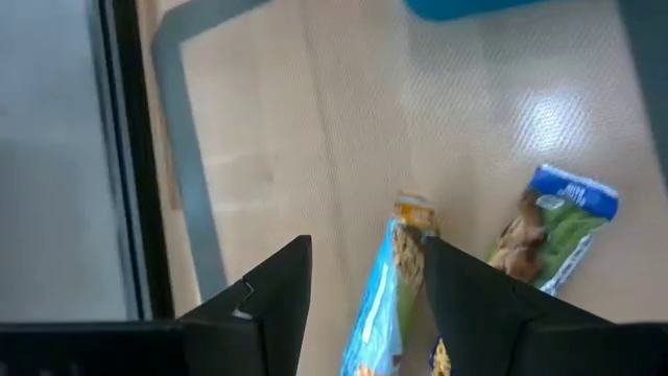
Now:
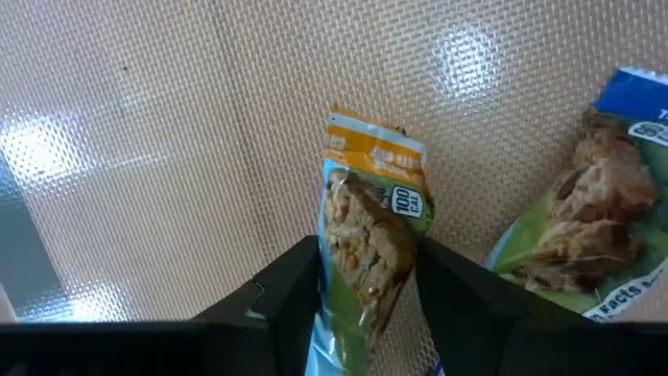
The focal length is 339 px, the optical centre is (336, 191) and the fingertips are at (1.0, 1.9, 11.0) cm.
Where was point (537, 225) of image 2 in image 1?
[491, 251]
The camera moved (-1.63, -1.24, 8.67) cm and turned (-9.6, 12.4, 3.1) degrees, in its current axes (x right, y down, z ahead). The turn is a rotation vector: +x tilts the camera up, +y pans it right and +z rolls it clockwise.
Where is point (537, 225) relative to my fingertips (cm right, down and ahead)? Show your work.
Match in image 1: (491, 251)
Lens distortion: small
Corrected for the turn = (491, 251) rotated by (9.6, -12.4, -3.1) degrees = (409, 185)
Parallax in x = 409 - 537 = -128 px
Pixels from centre = 409 - 336 = 73 px
Depth = (focal length * move right - pixels from centre * move ahead) / parallax = (339 * (-1.63) - 73 * 8.67) / (-128) = (-552.57 - 632.91) / (-128) = -1185.48 / (-128) = 9.3 cm
Right of the camera = (x - centre x) * depth / focal length = (537 - 336) * 9.3 / 339 = 5.5 cm
Down from the camera = (y - centre y) * depth / focal length = (225 - 191) * 9.3 / 339 = 0.9 cm
From the fingertips = (right, down, depth) - fingertips = (5.5, 0.9, 9.3) - (1.0, 1.9, 11.0) = (4.5, -1.0, -1.7) cm
Between the fingers? maybe
